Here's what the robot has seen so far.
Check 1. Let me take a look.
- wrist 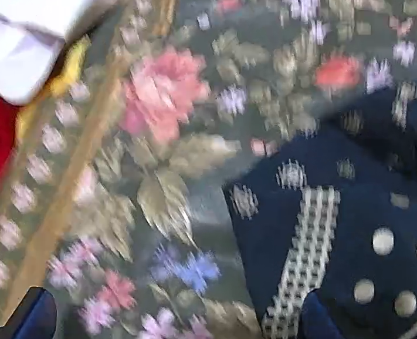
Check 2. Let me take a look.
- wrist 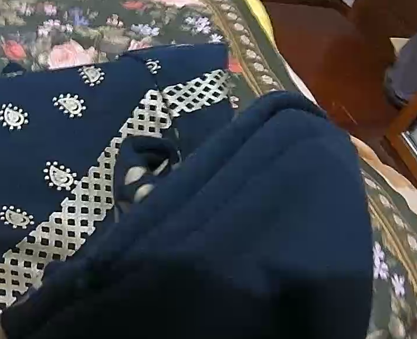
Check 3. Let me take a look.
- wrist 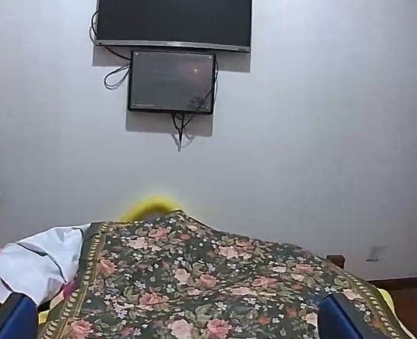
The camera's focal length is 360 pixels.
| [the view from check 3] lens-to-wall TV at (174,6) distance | 1617 mm |
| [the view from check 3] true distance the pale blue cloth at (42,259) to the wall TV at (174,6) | 1311 mm |
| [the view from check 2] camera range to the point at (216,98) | 152 mm |
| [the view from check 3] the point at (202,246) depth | 1008 mm |
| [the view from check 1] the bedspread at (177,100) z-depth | 175 mm |
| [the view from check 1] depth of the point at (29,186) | 157 mm |
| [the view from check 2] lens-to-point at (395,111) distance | 1473 mm |
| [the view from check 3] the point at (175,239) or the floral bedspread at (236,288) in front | the floral bedspread at (236,288) |
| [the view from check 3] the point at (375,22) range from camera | 1780 mm |
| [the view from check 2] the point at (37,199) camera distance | 108 mm |
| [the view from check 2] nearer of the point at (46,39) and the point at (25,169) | the point at (25,169) |
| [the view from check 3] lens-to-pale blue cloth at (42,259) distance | 833 mm |
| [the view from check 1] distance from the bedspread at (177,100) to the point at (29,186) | 83 mm |
